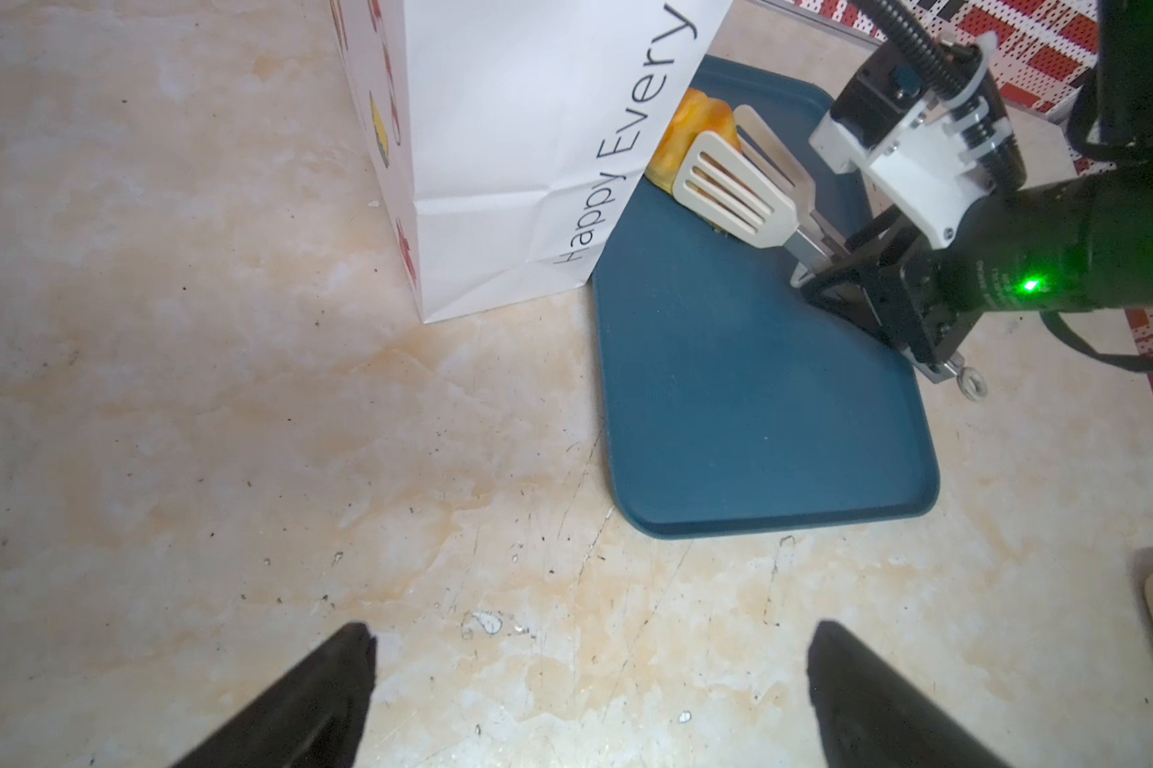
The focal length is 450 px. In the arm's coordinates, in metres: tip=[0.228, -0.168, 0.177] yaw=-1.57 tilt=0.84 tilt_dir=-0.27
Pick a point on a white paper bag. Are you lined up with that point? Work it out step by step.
White paper bag: at (516, 101)
Spot straight below the gripper: (497, 598)
Error right in the picture ~ -0.020 m (as if seen from straight overhead; perspective puts the point's pixel right of the landing spot)
Error up in the picture ~ 0.153 m
Picture right, in the arm's axes = (cos(yaw), sin(yaw)) = (cos(-1.57), sin(-1.57)) = (0.001, -1.000)
Picture up, in the arm's axes = (-sin(yaw), cos(yaw)) = (1.000, 0.001)
Move = error right * picture right + error up * picture up = -0.020 * (0.001, -1.000) + 0.153 * (1.000, 0.001) = (0.153, 0.020) m
Target = tip + move = (0.228, -0.168) + (0.153, 0.020) = (0.381, -0.148) m
Distance to move = sqrt(0.153**2 + 0.020**2) = 0.154 m
Lined up (within 0.02 m)? 0.154 >= 0.02, so no
